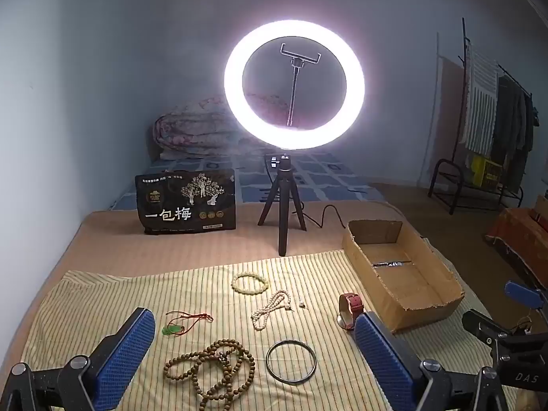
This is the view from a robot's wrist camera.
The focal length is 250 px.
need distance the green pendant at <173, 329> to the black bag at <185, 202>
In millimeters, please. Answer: Around 297 mm.
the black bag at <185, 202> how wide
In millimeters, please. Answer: Around 145 mm.
